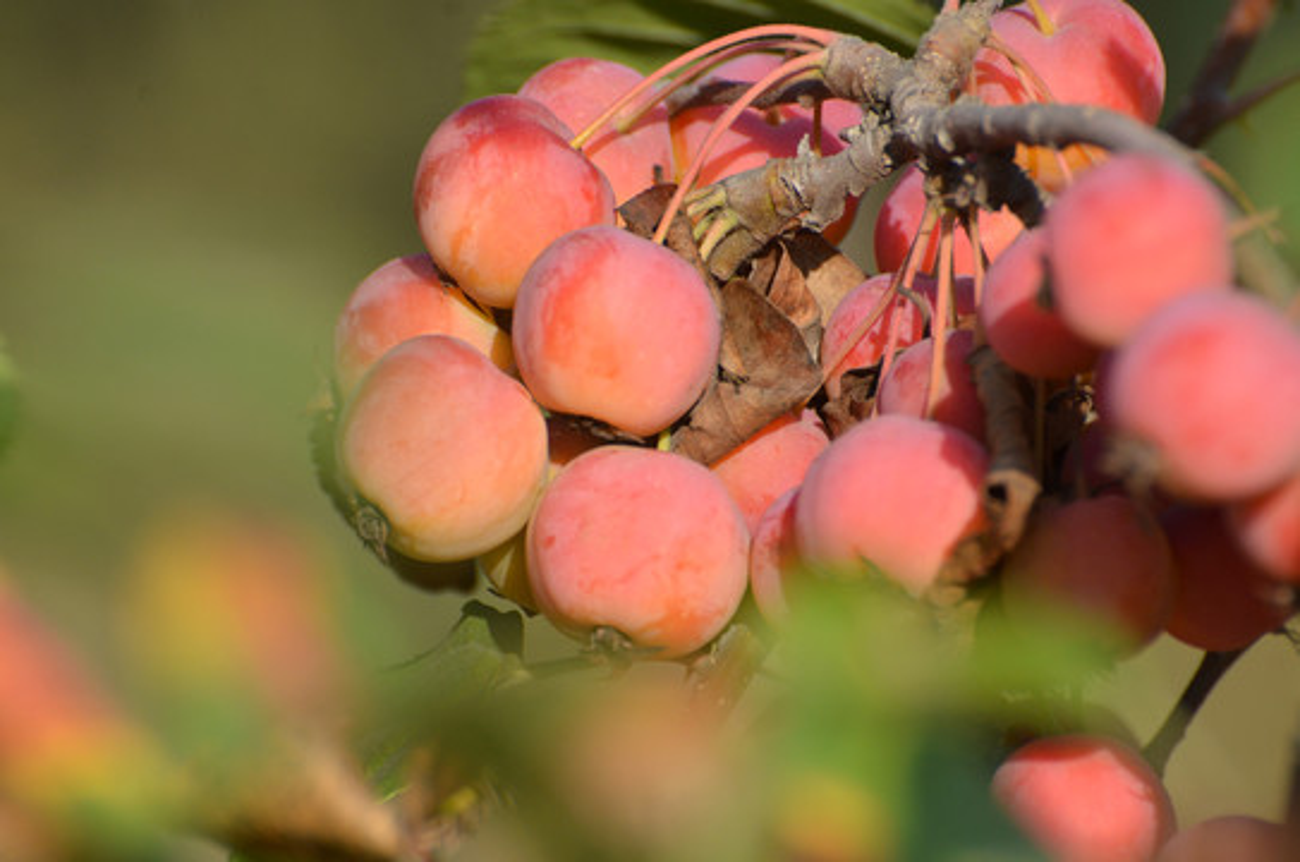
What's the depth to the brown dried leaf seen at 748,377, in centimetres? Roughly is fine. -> 23 centimetres
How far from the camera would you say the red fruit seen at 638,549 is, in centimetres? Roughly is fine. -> 21 centimetres
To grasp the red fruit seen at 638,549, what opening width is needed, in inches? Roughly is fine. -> 1 inch
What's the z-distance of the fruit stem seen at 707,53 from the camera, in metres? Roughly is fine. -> 0.25 metres
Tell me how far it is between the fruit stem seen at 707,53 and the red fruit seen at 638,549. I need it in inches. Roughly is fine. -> 3 inches
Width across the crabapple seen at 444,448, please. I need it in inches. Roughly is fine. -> 1 inch
